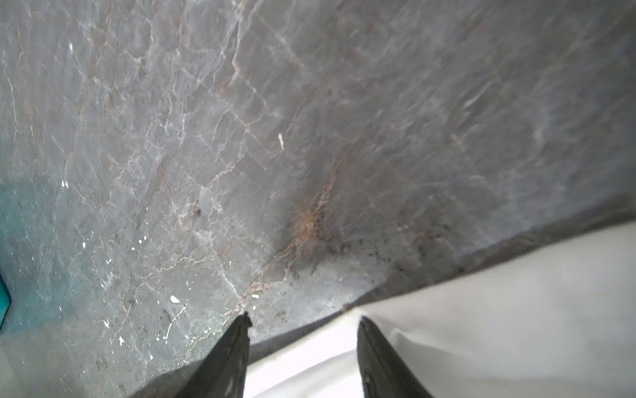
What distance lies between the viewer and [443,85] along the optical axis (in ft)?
0.227

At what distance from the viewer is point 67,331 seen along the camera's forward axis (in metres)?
0.271

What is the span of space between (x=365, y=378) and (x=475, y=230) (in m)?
0.063

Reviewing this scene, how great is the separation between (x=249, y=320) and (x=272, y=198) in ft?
0.233

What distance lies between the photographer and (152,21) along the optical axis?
4.56 inches

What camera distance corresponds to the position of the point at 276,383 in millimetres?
124

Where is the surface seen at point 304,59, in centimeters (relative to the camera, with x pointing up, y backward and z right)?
(5.0, -8.6, 0.0)

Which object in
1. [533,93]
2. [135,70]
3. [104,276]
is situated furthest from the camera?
[104,276]

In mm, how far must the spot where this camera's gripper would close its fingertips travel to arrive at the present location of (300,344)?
27

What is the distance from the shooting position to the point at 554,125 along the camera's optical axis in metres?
0.061

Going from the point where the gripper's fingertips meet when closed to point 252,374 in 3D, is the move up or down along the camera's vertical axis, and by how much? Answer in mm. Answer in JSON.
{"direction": "down", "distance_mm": 46}

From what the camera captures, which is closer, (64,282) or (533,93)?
(533,93)

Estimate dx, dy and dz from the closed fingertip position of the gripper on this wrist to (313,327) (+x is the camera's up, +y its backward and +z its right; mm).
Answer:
(-9, -15, 5)

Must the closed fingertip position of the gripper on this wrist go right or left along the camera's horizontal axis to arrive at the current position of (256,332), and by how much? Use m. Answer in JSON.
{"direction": "left", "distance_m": 0.026}

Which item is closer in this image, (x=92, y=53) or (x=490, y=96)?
(x=490, y=96)

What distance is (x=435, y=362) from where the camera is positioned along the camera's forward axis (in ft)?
0.282

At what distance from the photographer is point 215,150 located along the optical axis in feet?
0.375

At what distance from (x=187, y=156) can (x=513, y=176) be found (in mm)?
140

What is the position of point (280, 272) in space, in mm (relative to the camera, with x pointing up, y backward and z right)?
(-34, -111, -12)

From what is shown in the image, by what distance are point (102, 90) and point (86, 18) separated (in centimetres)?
4.0

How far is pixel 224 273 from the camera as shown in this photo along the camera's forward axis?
129mm

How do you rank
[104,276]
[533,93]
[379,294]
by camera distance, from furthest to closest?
[104,276] > [379,294] > [533,93]

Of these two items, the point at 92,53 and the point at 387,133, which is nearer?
the point at 387,133

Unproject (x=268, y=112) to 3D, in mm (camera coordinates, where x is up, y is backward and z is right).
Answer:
(35, -97, -16)

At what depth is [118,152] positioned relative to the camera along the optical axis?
0.152m

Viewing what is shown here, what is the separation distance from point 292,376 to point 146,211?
5.23 inches

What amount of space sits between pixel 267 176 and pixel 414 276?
7.2 centimetres
